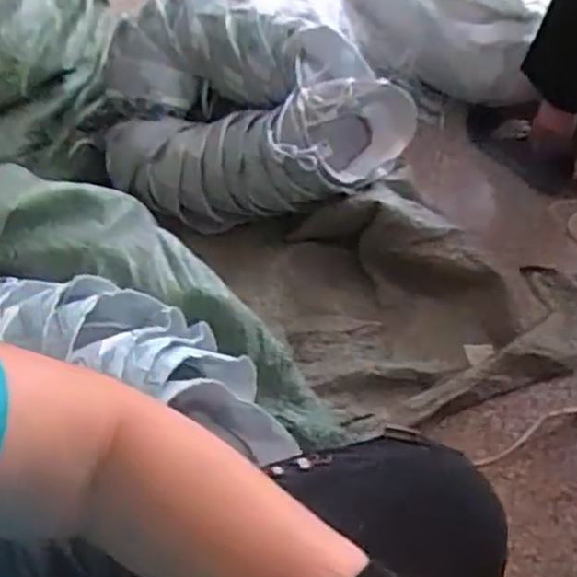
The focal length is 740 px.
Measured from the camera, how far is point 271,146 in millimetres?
1142

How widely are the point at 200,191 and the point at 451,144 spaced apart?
1.777 ft

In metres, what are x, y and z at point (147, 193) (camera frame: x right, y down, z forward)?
(-0.229, -0.153, 1.205)

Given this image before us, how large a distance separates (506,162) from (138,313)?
90.0 centimetres

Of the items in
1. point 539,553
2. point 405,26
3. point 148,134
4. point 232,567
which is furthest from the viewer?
point 405,26

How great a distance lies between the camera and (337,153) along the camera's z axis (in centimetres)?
125.4

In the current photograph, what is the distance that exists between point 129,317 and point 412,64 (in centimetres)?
98.7

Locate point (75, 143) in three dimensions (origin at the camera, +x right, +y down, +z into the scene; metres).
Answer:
(-0.352, -0.240, 1.231)

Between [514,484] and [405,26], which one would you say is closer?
[514,484]

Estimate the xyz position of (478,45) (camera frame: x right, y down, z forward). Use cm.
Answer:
(36.1, -46.2, 144.1)

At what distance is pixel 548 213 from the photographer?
1381 millimetres

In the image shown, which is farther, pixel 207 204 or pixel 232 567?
pixel 207 204

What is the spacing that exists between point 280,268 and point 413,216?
226 millimetres

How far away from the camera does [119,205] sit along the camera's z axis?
3.310ft

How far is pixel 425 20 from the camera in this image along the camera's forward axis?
1.492 m

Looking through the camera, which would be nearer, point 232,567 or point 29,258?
point 232,567

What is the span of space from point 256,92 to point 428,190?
1.202 feet

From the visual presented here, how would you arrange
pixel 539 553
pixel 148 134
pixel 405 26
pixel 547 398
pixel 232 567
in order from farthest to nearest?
pixel 405 26, pixel 148 134, pixel 547 398, pixel 539 553, pixel 232 567

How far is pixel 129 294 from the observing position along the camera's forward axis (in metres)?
0.861

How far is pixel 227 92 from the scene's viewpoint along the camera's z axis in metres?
1.226

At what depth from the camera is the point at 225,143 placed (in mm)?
1197

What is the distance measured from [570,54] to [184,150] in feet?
2.320

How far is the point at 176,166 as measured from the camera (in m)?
1.218
